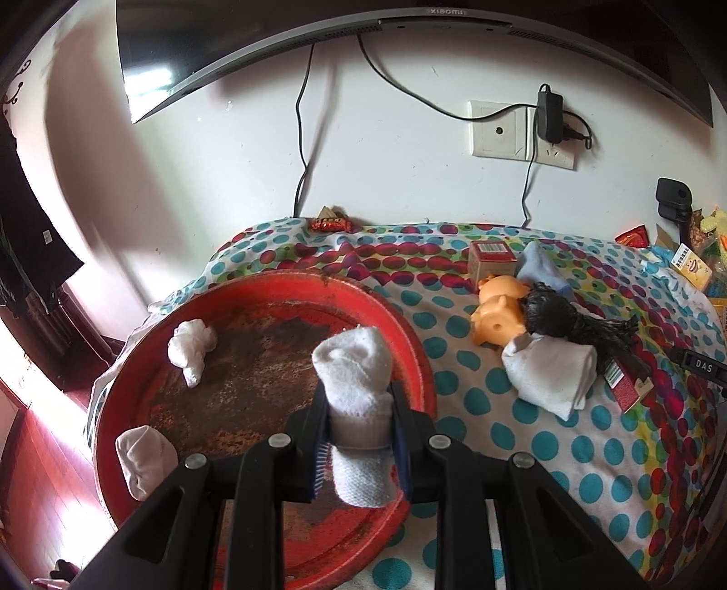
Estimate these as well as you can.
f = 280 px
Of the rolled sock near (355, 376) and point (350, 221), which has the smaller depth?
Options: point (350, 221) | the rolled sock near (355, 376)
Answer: the rolled sock near (355, 376)
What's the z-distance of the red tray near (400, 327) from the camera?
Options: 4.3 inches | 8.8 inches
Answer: 8.8 inches
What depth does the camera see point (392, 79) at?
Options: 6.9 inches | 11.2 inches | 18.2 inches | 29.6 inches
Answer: 11.2 inches
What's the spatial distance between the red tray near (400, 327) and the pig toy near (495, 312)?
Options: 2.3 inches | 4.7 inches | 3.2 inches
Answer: 3.2 inches
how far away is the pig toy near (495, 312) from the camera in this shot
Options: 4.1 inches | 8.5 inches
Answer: 8.5 inches
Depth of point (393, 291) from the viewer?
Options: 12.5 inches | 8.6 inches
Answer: 12.5 inches
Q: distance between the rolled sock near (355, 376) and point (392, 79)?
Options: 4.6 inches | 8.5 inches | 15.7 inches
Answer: 15.7 inches
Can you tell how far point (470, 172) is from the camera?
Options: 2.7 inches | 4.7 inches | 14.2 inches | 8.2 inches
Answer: 14.2 inches
